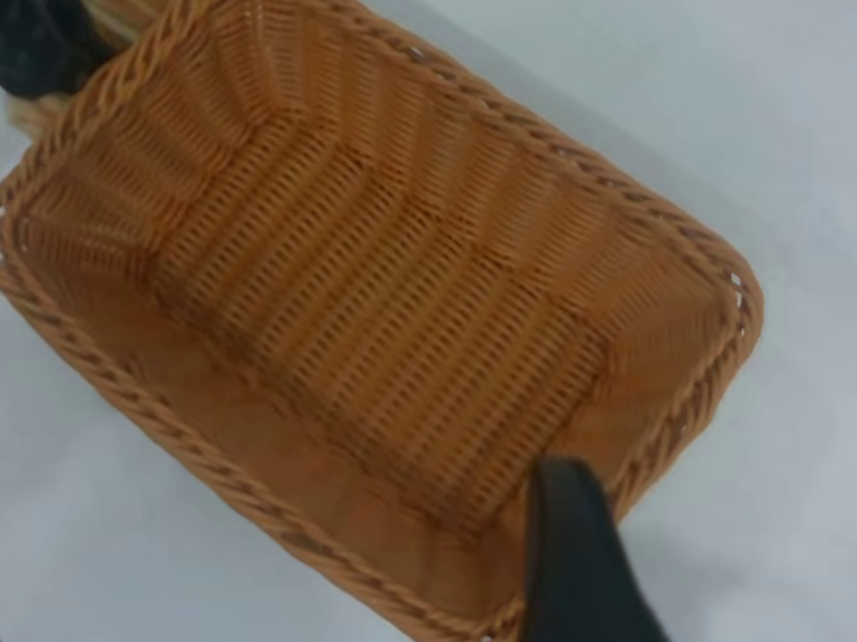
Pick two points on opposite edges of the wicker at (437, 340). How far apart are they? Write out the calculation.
Physical size ≈ 28.7 cm
Edge pixels: (100, 71), (635, 499)
Apparent size = sqrt((635 - 100)^2 + (499 - 71)^2) = 685 px
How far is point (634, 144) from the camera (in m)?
0.48
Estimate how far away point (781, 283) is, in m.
0.45
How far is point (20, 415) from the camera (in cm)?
47.0
